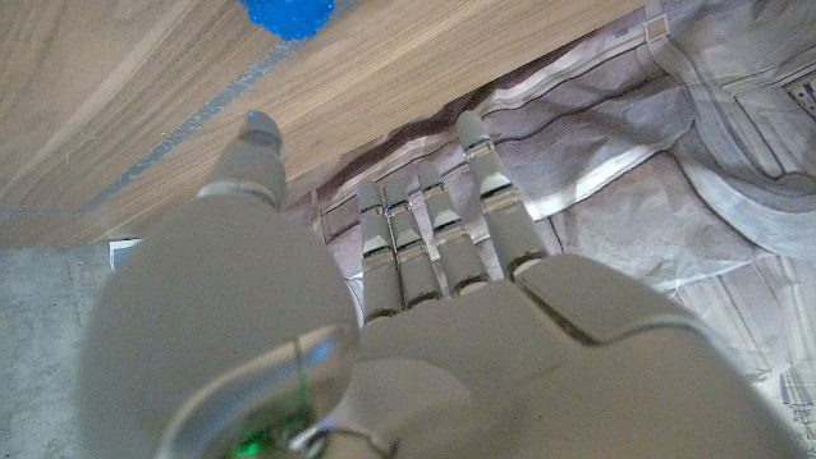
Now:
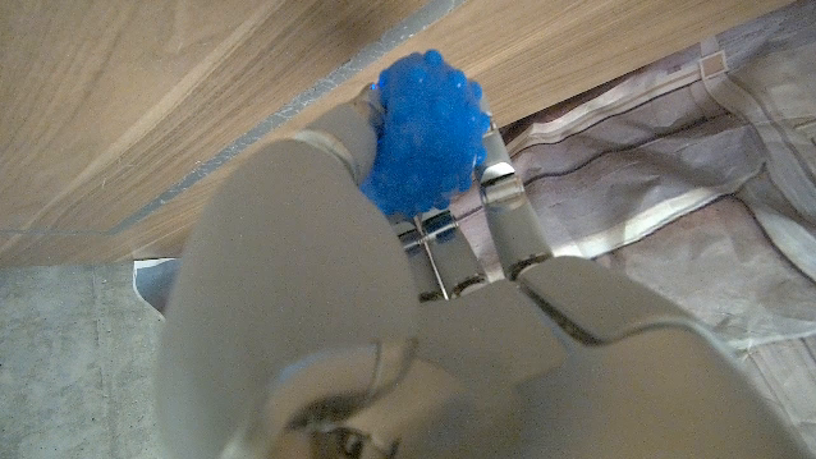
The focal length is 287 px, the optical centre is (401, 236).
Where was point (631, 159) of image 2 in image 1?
[582, 121]
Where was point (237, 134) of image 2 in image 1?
[199, 104]
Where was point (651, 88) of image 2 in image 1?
[601, 52]
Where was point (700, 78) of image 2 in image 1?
[645, 41]
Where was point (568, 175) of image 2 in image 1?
[528, 139]
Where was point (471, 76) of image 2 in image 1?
[426, 41]
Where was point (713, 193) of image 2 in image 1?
[650, 150]
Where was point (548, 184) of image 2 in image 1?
[508, 148]
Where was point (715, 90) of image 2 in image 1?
[657, 52]
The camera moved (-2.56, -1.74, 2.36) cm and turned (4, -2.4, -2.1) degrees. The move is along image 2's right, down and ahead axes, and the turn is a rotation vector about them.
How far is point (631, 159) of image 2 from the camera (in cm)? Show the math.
In image 1: (582, 121)
Lens distortion: small, but non-square pixels can throw off triangulation
Estimated depth ≈ 38.1 cm
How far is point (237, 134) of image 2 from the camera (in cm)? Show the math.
In image 1: (199, 104)
Lens distortion: small, but non-square pixels can throw off triangulation
Estimated depth ≈ 30.0 cm
